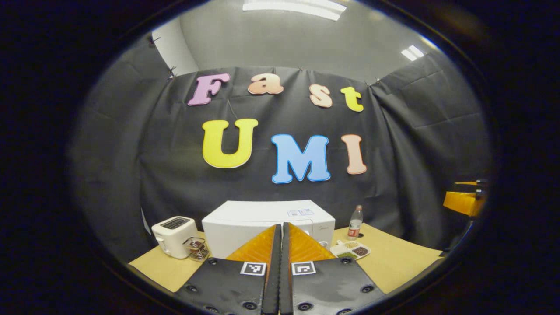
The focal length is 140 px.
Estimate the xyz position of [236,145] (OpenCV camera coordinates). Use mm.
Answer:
(-254, -93, 786)

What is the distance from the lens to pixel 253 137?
81.4 cm

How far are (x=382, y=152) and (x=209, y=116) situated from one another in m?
1.334

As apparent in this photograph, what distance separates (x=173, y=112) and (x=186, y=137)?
0.293m

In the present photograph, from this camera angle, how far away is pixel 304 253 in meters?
0.083

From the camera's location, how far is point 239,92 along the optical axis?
864mm

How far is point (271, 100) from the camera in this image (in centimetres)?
88.1

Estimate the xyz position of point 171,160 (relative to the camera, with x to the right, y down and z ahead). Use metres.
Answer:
(-0.677, 0.003, 0.681)

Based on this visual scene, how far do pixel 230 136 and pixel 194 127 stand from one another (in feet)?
0.869

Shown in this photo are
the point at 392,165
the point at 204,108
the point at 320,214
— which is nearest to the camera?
the point at 320,214

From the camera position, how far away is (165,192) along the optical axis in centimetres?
64.1

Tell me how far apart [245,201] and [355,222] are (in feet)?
1.993

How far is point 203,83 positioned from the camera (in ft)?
2.776

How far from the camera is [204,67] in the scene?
1.866m

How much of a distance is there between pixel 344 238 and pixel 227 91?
4.336 ft

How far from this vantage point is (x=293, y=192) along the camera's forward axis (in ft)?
2.616

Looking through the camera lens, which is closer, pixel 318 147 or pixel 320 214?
pixel 320 214

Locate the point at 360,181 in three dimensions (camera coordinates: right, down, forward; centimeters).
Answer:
(56.6, 17.5, 86.2)

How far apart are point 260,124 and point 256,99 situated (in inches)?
9.03

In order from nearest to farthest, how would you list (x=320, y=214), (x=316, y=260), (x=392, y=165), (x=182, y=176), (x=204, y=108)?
(x=316, y=260), (x=320, y=214), (x=182, y=176), (x=204, y=108), (x=392, y=165)

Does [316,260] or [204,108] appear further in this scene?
[204,108]

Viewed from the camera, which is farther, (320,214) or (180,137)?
(180,137)

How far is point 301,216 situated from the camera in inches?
17.58
